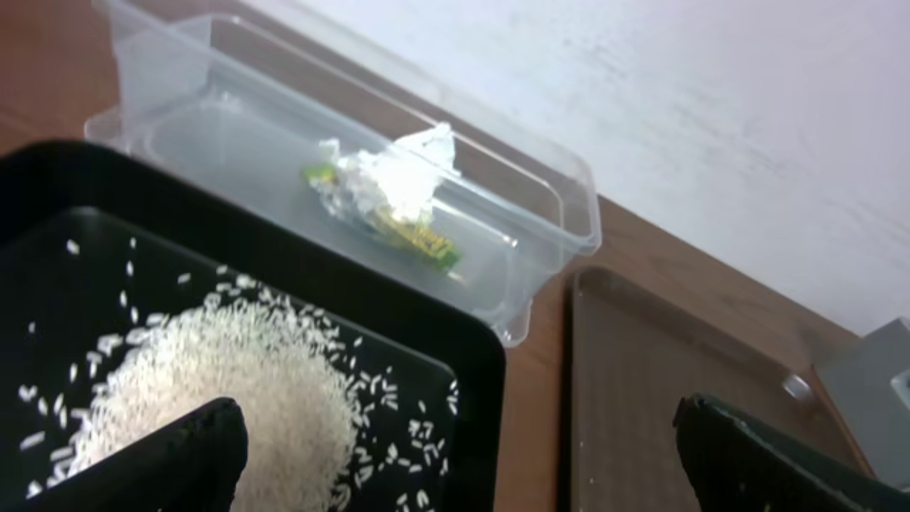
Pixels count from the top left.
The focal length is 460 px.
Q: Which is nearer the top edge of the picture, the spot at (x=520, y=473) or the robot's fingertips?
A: the robot's fingertips
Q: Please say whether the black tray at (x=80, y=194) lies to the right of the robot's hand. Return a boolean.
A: false
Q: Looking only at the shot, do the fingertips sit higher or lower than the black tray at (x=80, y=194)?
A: lower
